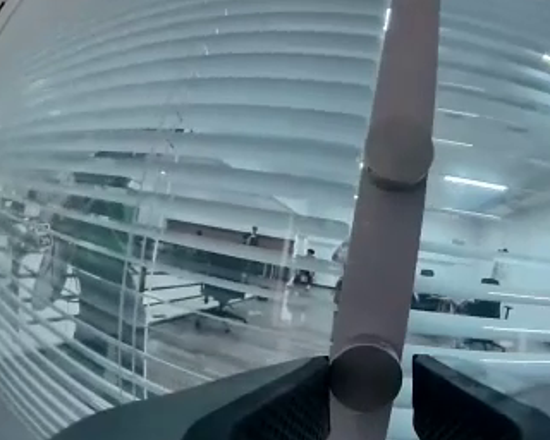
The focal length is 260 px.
The spot at pixel (377, 262) sits 0.096 metres from the camera.
The spot at pixel (399, 169) sits 0.106 metres from the camera.
The spot at pixel (468, 416) sits 0.046 metres from the camera.
The spot at pixel (375, 392) sits 0.082 metres from the camera.
The spot at pixel (404, 255) sits 0.093 metres from the camera.
The spot at pixel (404, 19) sits 0.108 metres from the camera.
The spot at pixel (399, 195) lies at roughly 0.105 metres from the camera.
